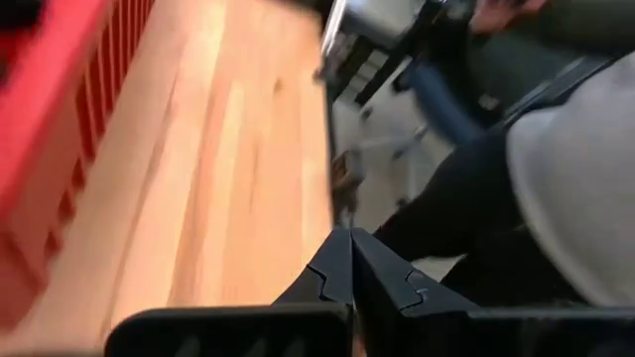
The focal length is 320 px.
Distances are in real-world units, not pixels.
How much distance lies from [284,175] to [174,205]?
5.90 inches

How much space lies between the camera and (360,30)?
73.3 cm

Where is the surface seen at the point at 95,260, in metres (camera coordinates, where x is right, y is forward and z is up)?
(-0.199, 0.281, -0.070)

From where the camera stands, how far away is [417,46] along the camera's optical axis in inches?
30.76

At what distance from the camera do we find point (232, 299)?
1.036ft

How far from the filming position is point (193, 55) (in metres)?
0.471

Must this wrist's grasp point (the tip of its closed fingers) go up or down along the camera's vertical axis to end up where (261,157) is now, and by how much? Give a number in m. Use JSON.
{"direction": "up", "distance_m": 0.053}

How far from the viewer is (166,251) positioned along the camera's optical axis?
31.5 cm

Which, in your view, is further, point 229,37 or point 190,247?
point 229,37

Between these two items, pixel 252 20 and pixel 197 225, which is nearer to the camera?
pixel 197 225

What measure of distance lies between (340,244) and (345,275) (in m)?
0.018

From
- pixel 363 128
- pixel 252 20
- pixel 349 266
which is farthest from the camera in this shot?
pixel 363 128

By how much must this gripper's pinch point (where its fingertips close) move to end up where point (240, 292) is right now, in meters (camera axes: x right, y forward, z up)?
(-0.090, 0.214, -0.092)

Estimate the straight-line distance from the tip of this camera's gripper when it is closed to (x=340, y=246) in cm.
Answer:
2.3

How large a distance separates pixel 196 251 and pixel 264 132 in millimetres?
201

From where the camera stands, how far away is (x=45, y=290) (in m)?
0.252

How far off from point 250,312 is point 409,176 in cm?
193.9

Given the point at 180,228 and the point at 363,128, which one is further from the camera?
the point at 363,128

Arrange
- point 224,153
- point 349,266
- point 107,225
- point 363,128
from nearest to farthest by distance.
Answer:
point 349,266 → point 107,225 → point 224,153 → point 363,128

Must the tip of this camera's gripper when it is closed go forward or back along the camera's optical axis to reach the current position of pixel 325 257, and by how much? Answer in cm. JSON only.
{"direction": "back", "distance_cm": 2.9}

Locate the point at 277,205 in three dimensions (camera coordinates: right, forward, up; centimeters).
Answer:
(-5.4, 40.8, -3.0)

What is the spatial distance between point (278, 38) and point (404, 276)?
0.608 meters

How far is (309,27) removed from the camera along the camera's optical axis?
2.192 feet

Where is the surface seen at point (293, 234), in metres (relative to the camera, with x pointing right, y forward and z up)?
(-0.033, 0.393, -0.064)

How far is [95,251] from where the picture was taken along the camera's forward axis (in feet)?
0.935

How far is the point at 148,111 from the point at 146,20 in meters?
0.155

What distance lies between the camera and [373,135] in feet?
6.108
